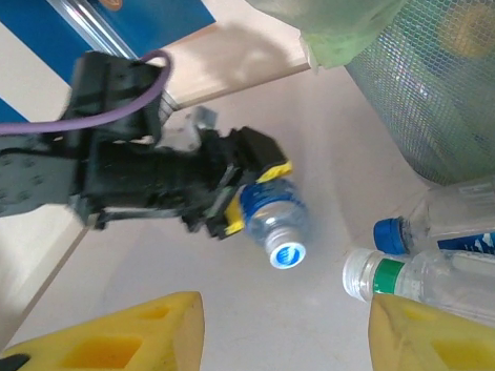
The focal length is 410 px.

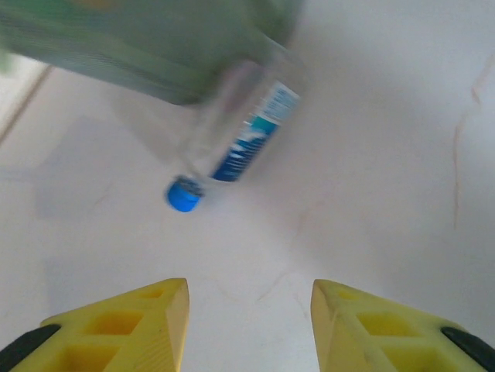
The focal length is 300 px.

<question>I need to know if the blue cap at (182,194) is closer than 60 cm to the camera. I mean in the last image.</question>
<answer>Yes.</answer>
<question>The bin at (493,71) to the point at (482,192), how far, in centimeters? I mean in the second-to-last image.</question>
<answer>Around 8.8 cm.</answer>
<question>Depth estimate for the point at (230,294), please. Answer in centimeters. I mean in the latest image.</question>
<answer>Around 27.8 cm.</answer>
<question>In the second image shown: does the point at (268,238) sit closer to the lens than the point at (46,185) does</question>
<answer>Yes.</answer>
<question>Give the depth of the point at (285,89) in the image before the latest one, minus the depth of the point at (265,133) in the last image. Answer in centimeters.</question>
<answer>45.2 cm.</answer>
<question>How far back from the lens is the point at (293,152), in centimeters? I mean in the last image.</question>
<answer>Around 25.6 cm.</answer>
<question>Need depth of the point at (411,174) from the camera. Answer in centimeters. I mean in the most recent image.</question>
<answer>Around 20.3 cm.</answer>
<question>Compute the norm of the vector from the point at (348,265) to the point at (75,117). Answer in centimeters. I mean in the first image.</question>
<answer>Around 23.4 cm.</answer>
